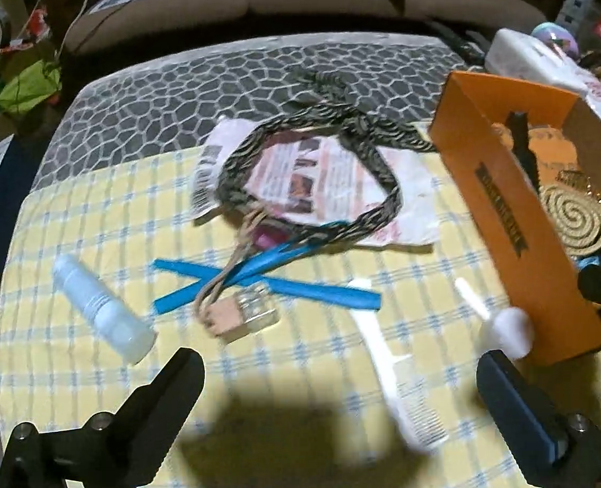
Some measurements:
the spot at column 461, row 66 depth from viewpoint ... 477mm
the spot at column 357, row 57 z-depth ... 463mm
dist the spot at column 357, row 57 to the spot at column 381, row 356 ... 451mm
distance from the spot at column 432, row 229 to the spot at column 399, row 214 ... 33mm
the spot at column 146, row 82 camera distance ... 432mm
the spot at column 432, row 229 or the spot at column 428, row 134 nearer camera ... The spot at column 432, row 229
